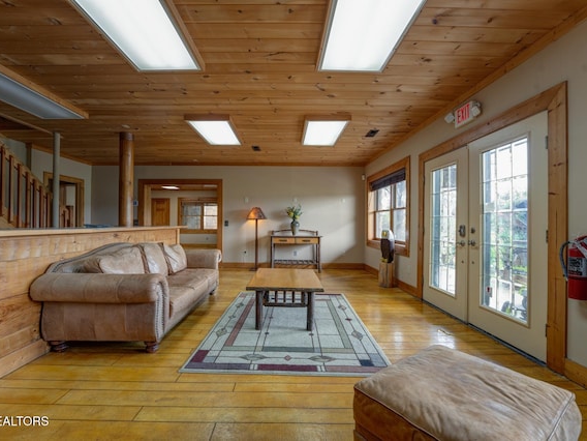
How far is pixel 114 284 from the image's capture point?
215cm

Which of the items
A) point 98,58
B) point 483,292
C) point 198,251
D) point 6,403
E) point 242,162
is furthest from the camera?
point 242,162

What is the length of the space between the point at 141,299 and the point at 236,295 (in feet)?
6.75

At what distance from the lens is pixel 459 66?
2543mm

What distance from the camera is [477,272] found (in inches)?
115

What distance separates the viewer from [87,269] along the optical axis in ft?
7.77

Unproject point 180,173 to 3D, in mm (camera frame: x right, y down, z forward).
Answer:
(-2562, -1063, 6436)

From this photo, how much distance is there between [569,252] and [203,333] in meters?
2.90

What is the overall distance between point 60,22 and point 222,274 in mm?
4521

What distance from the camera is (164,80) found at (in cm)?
270

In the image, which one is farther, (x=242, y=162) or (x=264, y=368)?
(x=242, y=162)

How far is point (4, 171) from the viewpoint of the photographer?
3.55 meters

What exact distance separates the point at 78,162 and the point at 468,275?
23.9 feet

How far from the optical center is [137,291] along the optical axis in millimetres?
2136

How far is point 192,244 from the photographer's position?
10.5 m

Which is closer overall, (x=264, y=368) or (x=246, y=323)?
(x=264, y=368)

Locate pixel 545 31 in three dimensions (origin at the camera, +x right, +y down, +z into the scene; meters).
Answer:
(1.79, -1.35, 2.09)

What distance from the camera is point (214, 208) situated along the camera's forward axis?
10.7m

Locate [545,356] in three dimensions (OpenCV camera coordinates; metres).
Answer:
(1.87, 1.01, 2.18)

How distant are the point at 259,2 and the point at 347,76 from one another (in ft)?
3.64

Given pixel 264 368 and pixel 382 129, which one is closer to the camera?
pixel 264 368

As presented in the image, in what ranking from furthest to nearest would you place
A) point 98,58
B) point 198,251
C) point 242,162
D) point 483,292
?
point 242,162
point 198,251
point 483,292
point 98,58

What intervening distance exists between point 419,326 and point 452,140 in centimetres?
211
